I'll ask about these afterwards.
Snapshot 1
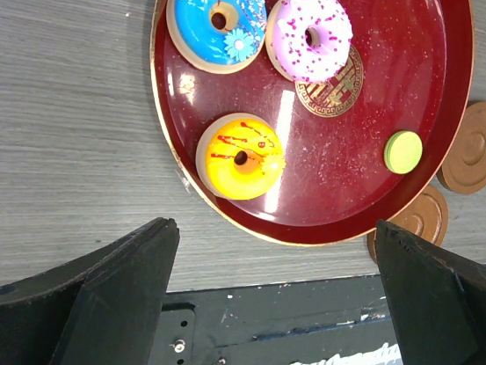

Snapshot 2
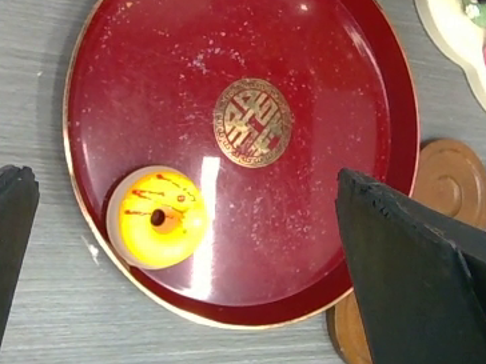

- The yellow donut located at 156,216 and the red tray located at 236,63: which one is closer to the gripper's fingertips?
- the yellow donut
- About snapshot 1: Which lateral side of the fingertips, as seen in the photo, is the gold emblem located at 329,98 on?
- right
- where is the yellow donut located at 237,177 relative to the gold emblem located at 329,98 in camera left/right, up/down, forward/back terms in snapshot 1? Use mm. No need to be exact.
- left by 76 mm; down by 71 mm; back by 45 mm
